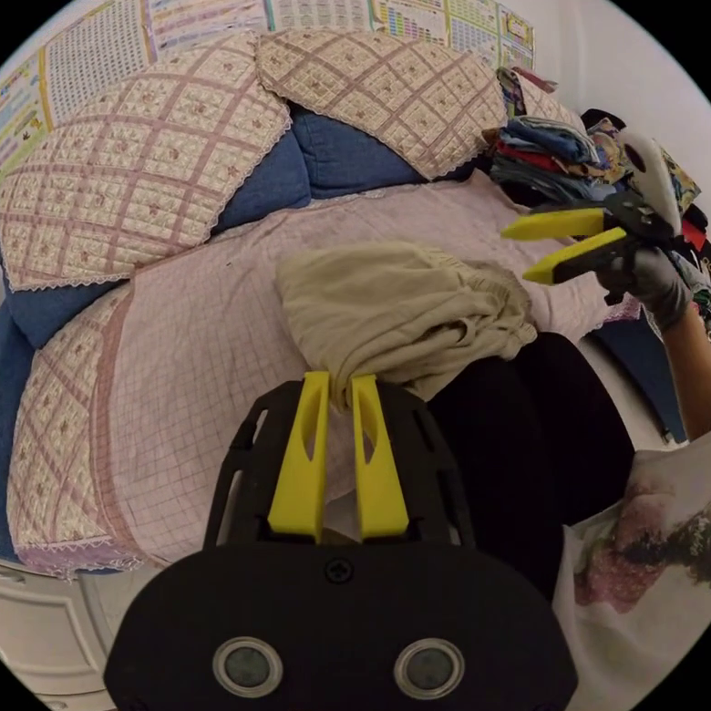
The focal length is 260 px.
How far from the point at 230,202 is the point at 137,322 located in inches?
20.30

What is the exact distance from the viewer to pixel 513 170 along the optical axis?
854 mm

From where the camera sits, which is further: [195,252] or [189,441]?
[195,252]

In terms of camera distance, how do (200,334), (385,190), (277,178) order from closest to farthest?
(200,334) < (277,178) < (385,190)

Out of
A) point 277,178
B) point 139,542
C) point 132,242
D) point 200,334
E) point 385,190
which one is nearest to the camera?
point 139,542

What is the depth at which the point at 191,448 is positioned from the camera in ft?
1.255

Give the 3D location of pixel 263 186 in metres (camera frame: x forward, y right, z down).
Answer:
(0.799, -0.329, -0.630)

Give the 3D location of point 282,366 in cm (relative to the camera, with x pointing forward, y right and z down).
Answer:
(47.0, -13.8, 2.0)

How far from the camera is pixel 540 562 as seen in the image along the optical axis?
23.1 centimetres

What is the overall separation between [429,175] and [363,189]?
0.347m

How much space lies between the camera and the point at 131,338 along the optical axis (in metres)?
0.538

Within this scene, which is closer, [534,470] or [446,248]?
[534,470]

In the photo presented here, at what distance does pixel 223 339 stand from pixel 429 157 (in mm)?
1172

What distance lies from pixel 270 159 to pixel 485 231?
2.706ft

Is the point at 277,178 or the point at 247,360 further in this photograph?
the point at 277,178

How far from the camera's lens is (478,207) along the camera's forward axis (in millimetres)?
927

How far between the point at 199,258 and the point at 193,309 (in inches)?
11.02

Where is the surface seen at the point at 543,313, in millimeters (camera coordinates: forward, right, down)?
(599, 521, -125)

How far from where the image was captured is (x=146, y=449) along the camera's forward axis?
371 millimetres

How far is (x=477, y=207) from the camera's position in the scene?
3.030 ft

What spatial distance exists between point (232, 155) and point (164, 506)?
1.040 metres

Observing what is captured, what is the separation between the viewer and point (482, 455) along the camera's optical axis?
1.050 feet

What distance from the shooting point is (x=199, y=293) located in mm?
619
